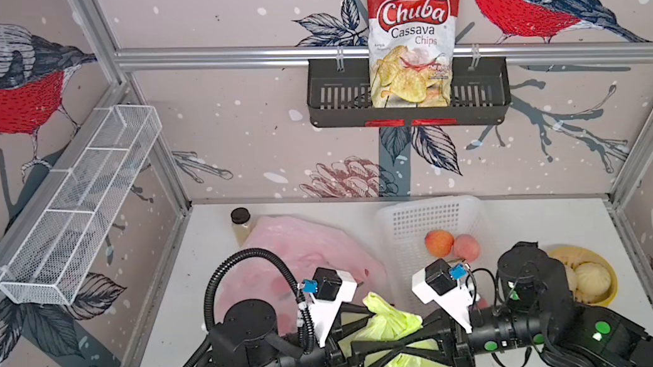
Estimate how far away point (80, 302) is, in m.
0.87
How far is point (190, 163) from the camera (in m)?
1.19
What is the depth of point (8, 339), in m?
0.70
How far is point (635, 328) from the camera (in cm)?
50.2
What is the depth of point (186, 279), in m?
1.08
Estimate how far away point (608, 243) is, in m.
1.16
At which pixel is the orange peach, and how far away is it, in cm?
(439, 243), 106.4 cm
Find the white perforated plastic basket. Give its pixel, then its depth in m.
(404, 224), 1.104 m
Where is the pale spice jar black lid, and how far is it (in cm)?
(240, 216), 106.8 cm
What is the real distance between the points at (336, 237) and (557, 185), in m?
0.63
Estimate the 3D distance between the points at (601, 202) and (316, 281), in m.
0.97
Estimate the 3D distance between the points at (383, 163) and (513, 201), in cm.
36.3
